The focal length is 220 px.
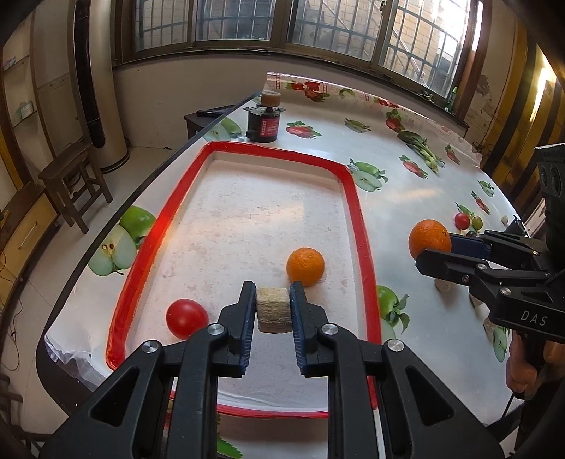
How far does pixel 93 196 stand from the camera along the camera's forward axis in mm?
1078

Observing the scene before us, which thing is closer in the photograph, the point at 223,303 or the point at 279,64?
the point at 223,303

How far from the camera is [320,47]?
3.328 ft

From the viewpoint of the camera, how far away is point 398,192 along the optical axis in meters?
0.32

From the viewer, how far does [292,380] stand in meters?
0.14

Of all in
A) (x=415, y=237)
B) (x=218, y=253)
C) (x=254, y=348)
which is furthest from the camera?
(x=218, y=253)

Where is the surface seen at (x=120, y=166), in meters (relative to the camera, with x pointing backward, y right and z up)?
(-1.497, -1.300, 0.560)

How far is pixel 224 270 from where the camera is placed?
0.20 m

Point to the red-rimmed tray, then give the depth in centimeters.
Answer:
[353, 197], 25.8 centimeters

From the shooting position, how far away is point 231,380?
0.441 feet

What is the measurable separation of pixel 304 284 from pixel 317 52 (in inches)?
58.14

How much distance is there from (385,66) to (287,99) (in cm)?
112.9

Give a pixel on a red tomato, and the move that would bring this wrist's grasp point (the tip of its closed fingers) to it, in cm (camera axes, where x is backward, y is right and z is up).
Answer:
(186, 319), offset (-0.6, -5.9, -2.7)

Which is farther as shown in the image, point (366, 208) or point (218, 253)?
point (366, 208)

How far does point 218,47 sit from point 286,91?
3.627 feet

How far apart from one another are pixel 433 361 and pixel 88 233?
1.63 m

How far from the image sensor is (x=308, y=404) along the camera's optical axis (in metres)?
0.13

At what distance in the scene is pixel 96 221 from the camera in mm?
1112

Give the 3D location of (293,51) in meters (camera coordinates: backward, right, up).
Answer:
(-1.033, 0.141, 1.155)

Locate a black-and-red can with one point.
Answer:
[264, 123]
